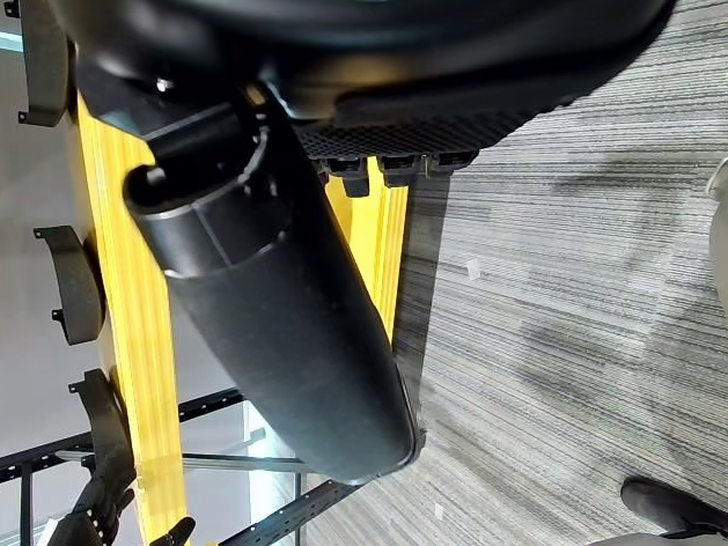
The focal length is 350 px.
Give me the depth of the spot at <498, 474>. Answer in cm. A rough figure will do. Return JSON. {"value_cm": 72}
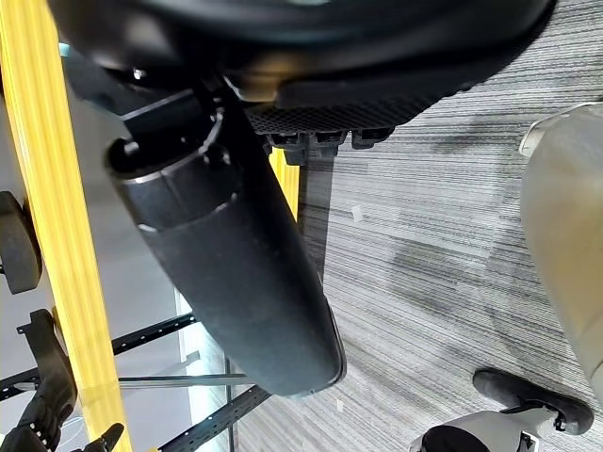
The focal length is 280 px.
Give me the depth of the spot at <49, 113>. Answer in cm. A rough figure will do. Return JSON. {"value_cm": 31}
